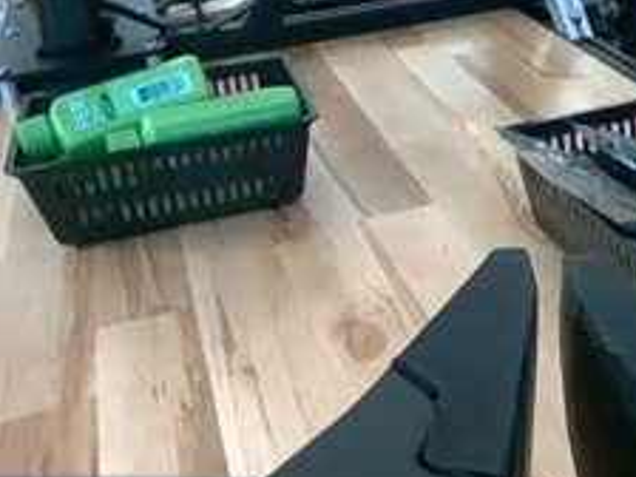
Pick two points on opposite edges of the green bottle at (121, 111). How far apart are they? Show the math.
True size ≈ 10.0 cm
Edge pixels: (22, 145), (207, 83)
Size in pixels = sqrt((207 - 22)^2 + (145 - 83)^2) = 195 px
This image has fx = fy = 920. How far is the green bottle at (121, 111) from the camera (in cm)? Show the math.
Distance from the camera = focal length * true size / size in pixels = 920 * 10.0 / 195 = 47.2 cm
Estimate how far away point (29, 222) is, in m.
0.52
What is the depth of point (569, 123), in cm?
46.3
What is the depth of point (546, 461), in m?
0.33
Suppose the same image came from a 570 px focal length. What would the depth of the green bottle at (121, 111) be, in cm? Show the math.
Distance from the camera = focal length * true size / size in pixels = 570 * 10.0 / 195 = 29.2 cm
